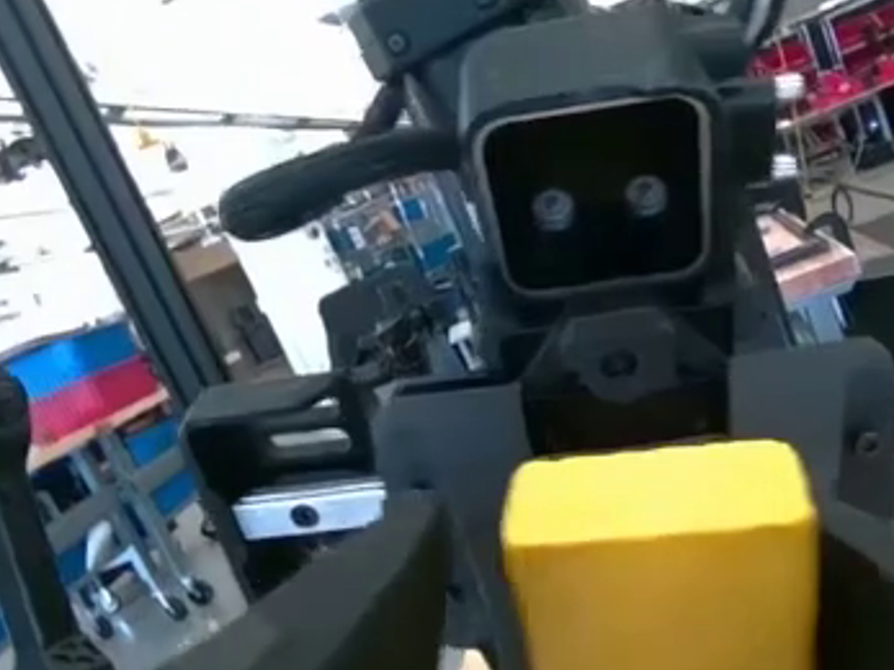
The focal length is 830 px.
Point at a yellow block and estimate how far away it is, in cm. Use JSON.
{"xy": [660, 539], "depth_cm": 8.0}
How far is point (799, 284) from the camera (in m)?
1.687
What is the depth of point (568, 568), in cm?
8.2
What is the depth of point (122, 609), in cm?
373.0
